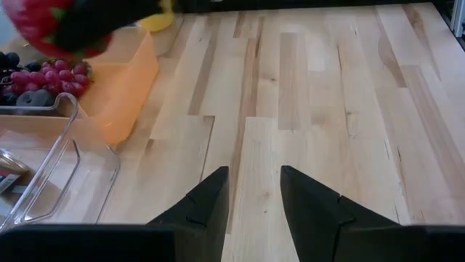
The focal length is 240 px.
(1) Sorting items by how far they are from the camera, farthest first, does the strawberry at 36,15 come after the dark round fruit at 11,55?
Solution: Yes
(2) Suppose a half-photo thumbnail must exclude the strawberry at 36,15. Which half, right or left, should it show?
Solution: Right
